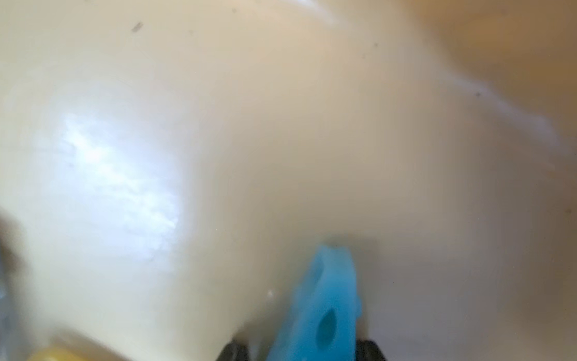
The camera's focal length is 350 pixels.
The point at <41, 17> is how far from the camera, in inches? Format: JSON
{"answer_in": 3}

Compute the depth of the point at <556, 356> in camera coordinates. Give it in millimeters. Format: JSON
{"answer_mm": 107}

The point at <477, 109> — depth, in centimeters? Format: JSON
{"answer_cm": 9}

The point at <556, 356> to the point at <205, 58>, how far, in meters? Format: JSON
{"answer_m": 0.13}

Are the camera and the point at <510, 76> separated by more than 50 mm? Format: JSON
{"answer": true}

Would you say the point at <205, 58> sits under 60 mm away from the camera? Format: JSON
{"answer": false}

